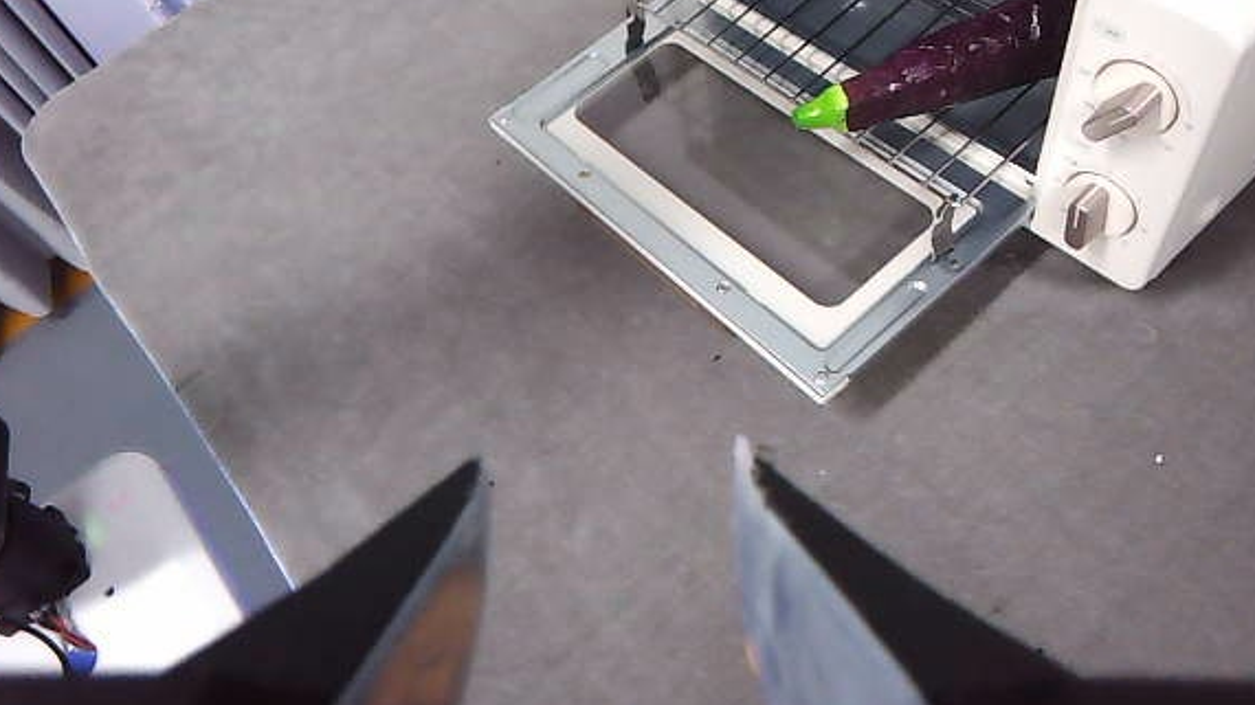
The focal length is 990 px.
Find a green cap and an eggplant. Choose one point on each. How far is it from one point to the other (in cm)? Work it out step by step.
Green cap: at (825, 113), depth ≈ 51.7 cm
Eggplant: at (1005, 47), depth ≈ 49.1 cm
Offset across the image ≈ 8.8 cm
Depth offset = 51.7 - 49.1 = 2.6 cm
Straight-line distance = sqrt(offset across the image^2 + depth offset^2) = sqrt(8.8^2 + 2.6^2) = 9.2 cm
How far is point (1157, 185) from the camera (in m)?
0.439
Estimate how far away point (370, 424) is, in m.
0.577
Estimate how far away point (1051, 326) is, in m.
0.533
